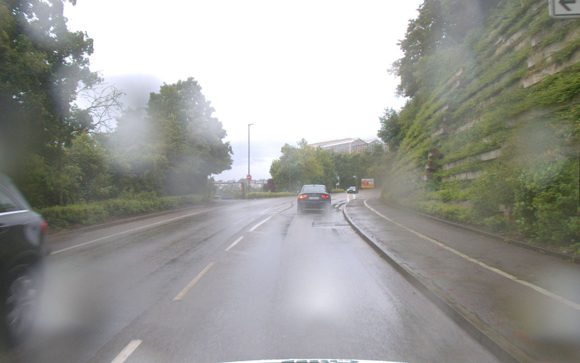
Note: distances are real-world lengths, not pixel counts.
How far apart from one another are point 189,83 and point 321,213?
18181 mm

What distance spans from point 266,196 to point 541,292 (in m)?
54.5

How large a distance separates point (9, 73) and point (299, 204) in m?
16.7

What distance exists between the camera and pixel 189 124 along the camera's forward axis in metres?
33.3

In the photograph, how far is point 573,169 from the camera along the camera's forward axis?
9003 millimetres

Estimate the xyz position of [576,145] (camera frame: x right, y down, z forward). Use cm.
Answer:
(598, -67, 1035)

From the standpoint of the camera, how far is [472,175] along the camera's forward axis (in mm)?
18964

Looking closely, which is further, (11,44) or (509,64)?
(509,64)

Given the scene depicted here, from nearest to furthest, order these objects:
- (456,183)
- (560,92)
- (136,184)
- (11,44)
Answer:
(11,44)
(560,92)
(456,183)
(136,184)

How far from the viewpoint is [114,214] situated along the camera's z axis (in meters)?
17.8

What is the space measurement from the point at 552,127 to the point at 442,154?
13401 millimetres

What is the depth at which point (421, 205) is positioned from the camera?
64.5 feet

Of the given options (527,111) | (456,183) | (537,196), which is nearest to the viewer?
(537,196)

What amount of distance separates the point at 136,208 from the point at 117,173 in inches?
102

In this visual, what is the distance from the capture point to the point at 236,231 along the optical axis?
1444cm

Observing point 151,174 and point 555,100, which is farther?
point 151,174

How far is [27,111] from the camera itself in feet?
31.6

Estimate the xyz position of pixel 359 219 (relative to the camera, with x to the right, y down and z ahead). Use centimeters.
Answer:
(240, 146, 1822)

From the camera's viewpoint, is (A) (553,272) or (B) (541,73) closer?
(A) (553,272)

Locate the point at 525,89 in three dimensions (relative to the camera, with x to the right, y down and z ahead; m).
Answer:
(6.62, -2.42, 14.01)

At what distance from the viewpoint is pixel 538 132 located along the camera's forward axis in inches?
454

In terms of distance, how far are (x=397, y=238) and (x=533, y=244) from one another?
3.12 m

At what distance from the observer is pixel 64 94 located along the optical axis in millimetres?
11268
